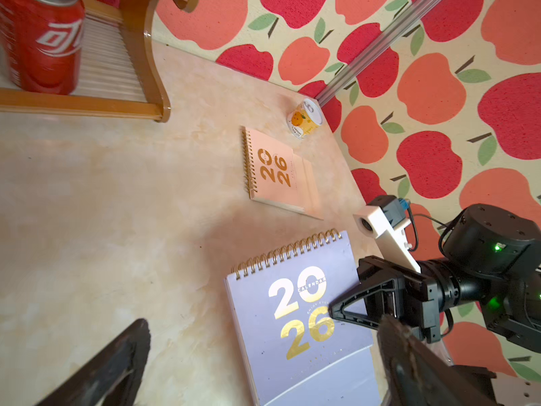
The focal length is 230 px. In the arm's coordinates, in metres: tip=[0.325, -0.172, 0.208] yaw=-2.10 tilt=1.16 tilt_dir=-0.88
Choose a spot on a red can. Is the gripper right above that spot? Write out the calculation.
Red can: at (38, 28)
Spot straight below the gripper: (139, 344)
Offset right in the picture ≈ -0.158 m
Offset up in the picture ≈ 0.207 m
Picture right, in the arm's axes = (cos(yaw), sin(yaw)) = (cos(-2.10), sin(-2.10)) = (-0.505, -0.863)
Picture up, in the arm's axes = (-sin(yaw), cos(yaw)) = (0.863, -0.505)
Move = offset right × picture right + offset up × picture up = -0.158 × (-0.505, -0.863) + 0.207 × (0.863, -0.505) = (0.258, 0.032) m
Goal = tip + move = (0.325, -0.172) + (0.258, 0.032) = (0.583, -0.140) m
Distance to move = √(0.258² + 0.032²) = 0.260 m
Lined up (within 0.02 m)? 0.260 ≥ 0.02, so no
